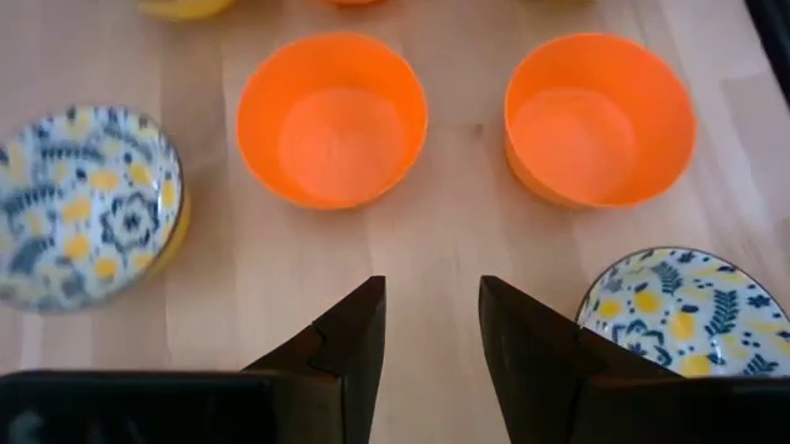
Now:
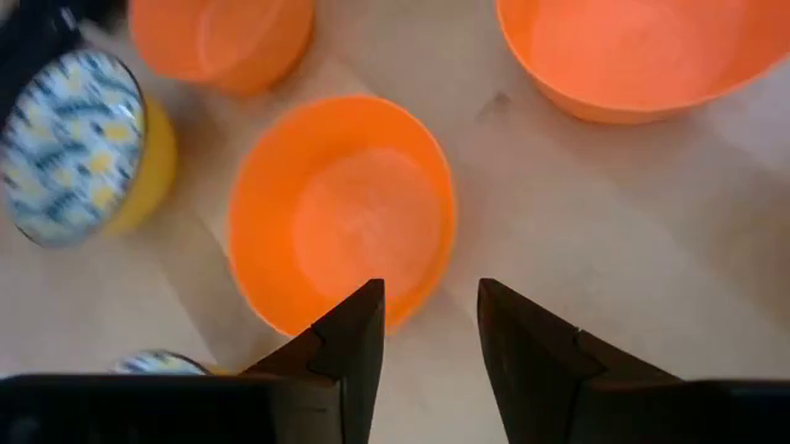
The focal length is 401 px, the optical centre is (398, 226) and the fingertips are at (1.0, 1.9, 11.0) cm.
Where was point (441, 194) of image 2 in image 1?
[404, 157]
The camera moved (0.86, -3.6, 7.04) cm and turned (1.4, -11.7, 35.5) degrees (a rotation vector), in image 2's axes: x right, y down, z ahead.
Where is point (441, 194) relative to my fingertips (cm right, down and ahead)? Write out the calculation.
In image 1: (404, 157)
Lens distortion: small
Without the rotation = (404, 157) rotated by (-1.4, 11.7, -35.5) degrees = (443, 150)
Parallax in y = 150 - 194 = -44 px
Pixels from centre = 150 - 226 = -76 px
Depth = (focal length · move down - pixels from centre · move ahead) / parallax = (401 · (-3.6) - (-76) · 7.04) / (-44) = (-1443.6 - (-535.04)) / (-44) = -908.56 / (-44) = 20.6 cm
Right of the camera = (x - centre x) · depth / focal length = (441 - 398) · 20.6 / 401 = 2.2 cm
Down from the camera = (y - centre y) · depth / focal length = (194 - 226) · 20.6 / 401 = -1.6 cm
Offset = (right, down, depth) - fingertips = (2.2, -1.6, 20.6) - (1.0, 1.9, 11.0) = (1.2, -3.5, 9.6) cm
If I closed now, would that point be between the fingertips? no
